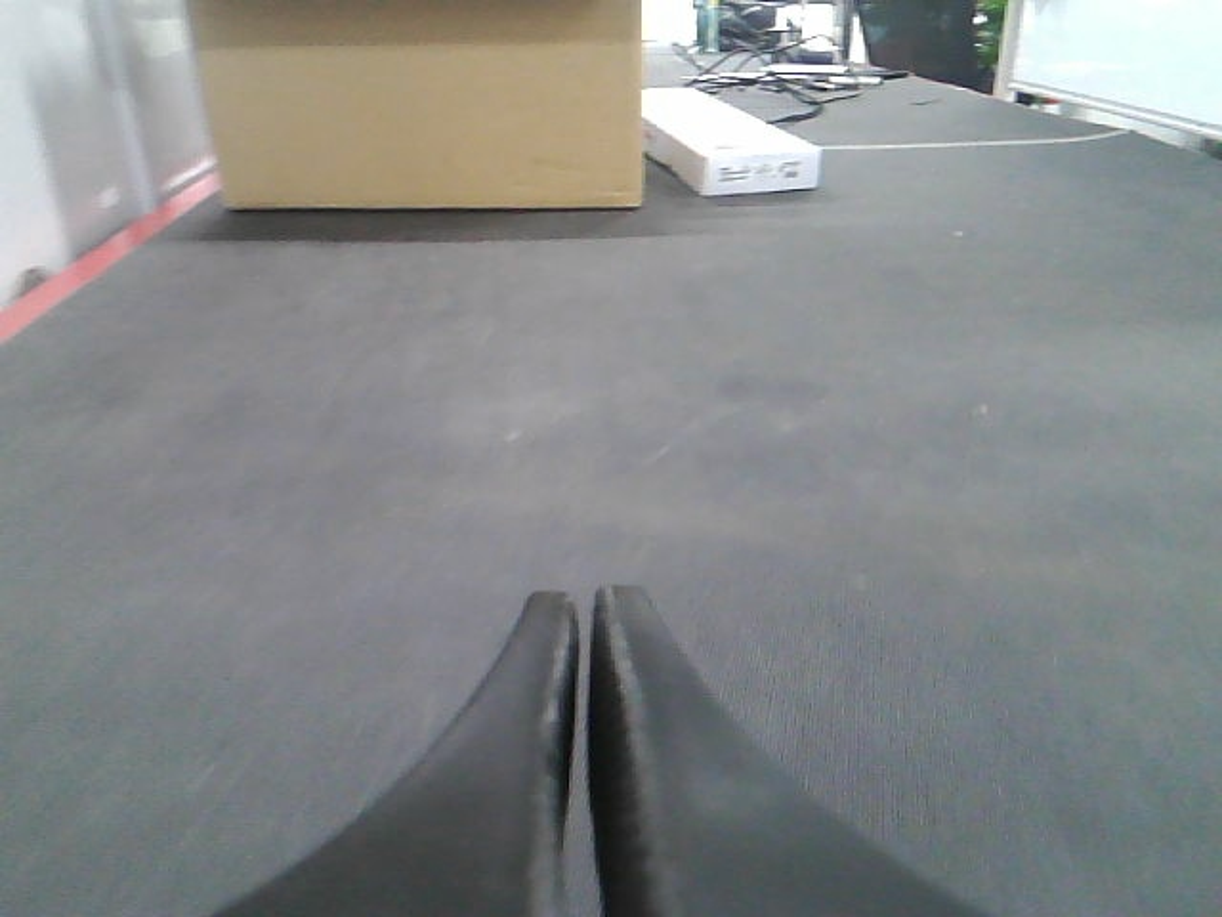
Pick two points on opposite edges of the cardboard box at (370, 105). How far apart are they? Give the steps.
Real span ≈ 44.7 cm
Edge pixels: (205, 105), (640, 105)
Span in pixels = 640 - 205 = 435 px
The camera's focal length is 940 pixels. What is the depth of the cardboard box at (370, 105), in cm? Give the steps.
Depth = focal length * real span / span in pixels = 940 * 44.7 / 435 = 96.6 cm
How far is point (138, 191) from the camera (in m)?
1.08
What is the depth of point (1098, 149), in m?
1.29
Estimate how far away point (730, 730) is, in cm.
8.4
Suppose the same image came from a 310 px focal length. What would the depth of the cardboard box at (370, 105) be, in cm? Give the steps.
Depth = focal length * real span / span in pixels = 310 * 44.7 / 435 = 31.9 cm
